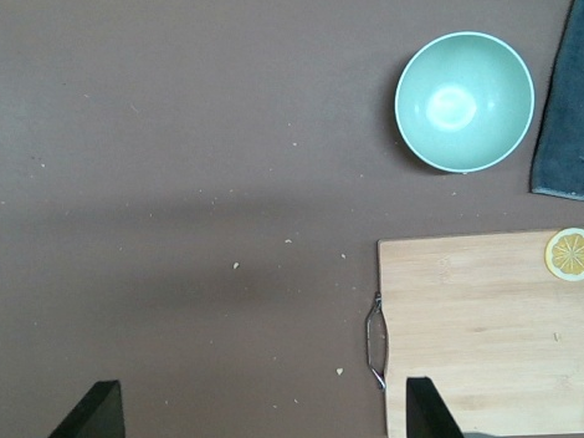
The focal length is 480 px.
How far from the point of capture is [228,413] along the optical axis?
579 millimetres

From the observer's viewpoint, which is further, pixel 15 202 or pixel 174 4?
pixel 15 202

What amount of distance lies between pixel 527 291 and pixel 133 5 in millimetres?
528

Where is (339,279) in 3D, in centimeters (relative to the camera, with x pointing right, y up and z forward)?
(5.4, -6.8, 54.6)

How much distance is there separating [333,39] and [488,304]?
1.093 ft

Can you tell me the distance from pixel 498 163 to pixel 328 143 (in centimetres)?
18.6

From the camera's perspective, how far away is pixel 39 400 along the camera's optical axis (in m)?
0.591

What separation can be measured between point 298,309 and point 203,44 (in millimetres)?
312

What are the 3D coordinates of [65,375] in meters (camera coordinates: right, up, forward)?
(-0.274, -0.189, 0.584)

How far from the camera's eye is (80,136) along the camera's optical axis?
0.538 meters

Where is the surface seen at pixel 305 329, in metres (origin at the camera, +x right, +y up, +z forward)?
(0.015, -0.127, 0.557)

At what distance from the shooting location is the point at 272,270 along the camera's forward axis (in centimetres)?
54.9

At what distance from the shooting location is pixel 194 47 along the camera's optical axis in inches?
20.30

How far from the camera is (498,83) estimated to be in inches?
18.79

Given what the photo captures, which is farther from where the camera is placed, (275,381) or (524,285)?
(275,381)

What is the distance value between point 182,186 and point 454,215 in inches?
11.96

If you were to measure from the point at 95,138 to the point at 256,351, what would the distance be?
30.4 cm

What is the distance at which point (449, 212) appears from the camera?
20.75 inches

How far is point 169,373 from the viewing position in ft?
1.888

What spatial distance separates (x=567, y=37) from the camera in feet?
1.601
